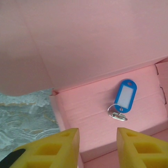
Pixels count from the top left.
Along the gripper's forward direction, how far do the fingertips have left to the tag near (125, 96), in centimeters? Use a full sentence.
The axial distance from the jaws to the tag near (125, 96) is 8.7 cm.
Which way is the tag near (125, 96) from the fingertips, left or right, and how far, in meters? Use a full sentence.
Seen from the wrist camera, the tag near (125, 96) is offset from the fingertips by 0.037 m right.
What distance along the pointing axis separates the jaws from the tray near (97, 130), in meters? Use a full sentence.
Along where the gripper points, the separation between its tips and the tray near (97, 130) is 0.073 m.
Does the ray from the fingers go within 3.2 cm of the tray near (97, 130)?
No.
